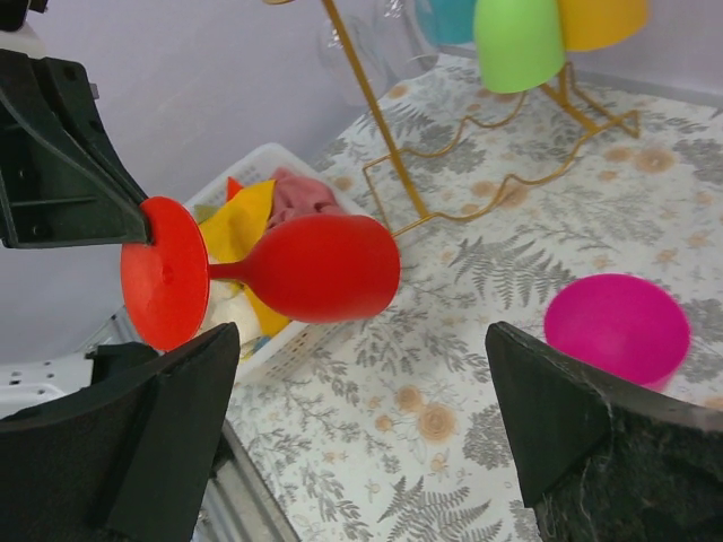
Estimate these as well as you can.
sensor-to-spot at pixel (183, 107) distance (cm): 69.3
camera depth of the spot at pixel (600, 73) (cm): 66.0
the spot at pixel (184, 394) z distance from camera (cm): 10.5
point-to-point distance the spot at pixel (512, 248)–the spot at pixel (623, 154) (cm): 19.3
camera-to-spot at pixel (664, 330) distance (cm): 29.3
